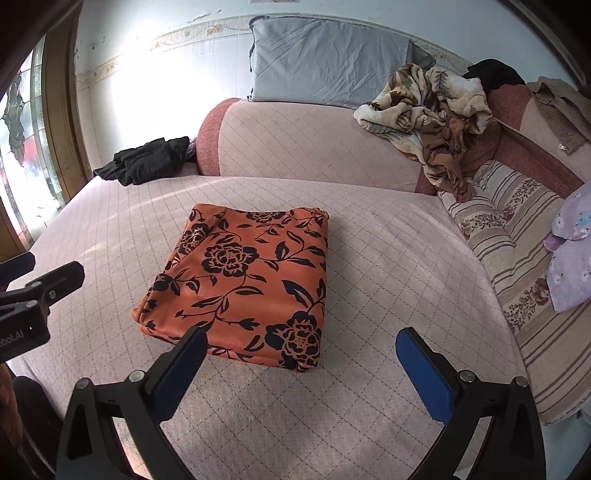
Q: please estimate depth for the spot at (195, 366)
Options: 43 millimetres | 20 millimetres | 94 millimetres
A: 94 millimetres
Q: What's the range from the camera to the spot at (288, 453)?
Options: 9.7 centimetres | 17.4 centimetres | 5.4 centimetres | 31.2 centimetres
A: 17.4 centimetres
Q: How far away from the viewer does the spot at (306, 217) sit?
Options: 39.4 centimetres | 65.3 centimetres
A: 39.4 centimetres
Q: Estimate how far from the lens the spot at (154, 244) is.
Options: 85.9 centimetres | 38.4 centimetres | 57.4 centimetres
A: 38.4 centimetres
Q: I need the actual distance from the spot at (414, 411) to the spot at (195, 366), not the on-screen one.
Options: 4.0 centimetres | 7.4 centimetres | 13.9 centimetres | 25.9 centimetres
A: 25.9 centimetres
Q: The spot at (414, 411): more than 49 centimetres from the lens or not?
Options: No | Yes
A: No
